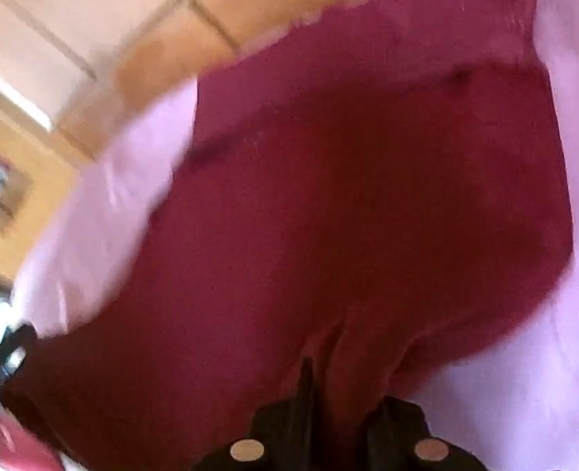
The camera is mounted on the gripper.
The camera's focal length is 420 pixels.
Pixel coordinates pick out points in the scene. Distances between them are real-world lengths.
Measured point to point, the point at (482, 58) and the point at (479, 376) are 174 mm apart.
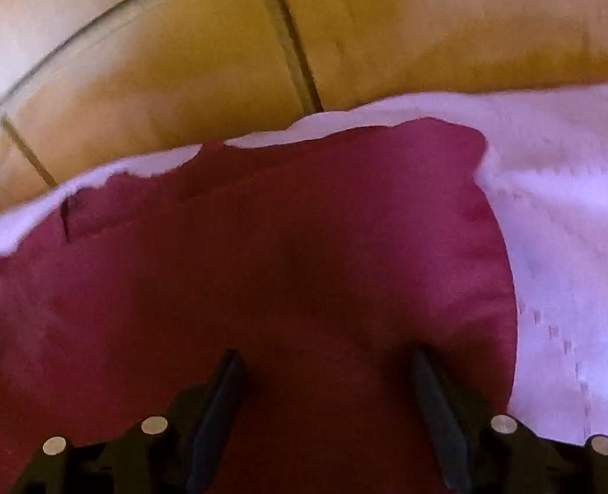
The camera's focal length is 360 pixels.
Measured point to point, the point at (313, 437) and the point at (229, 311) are 58 mm apart.
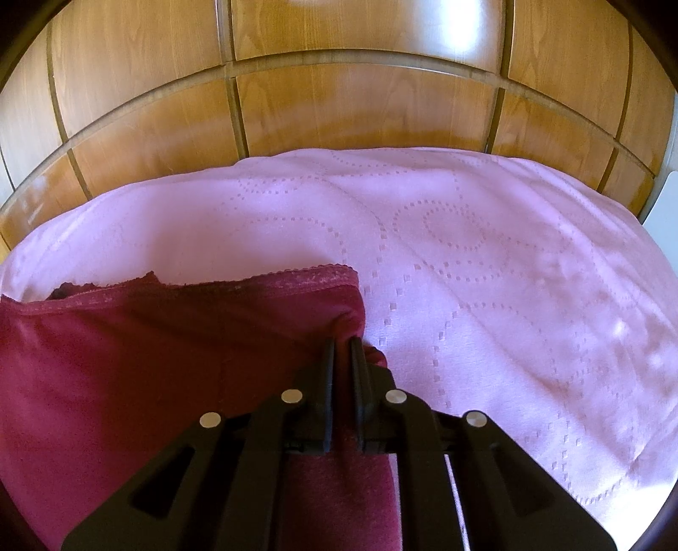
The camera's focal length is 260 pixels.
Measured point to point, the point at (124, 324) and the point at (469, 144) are 463 mm apart.
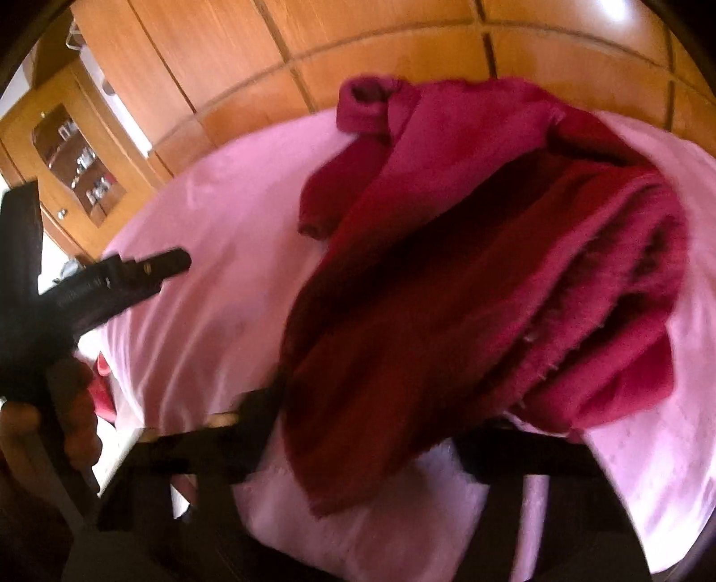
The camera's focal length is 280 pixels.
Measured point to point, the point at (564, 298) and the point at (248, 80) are 820 mm apart.
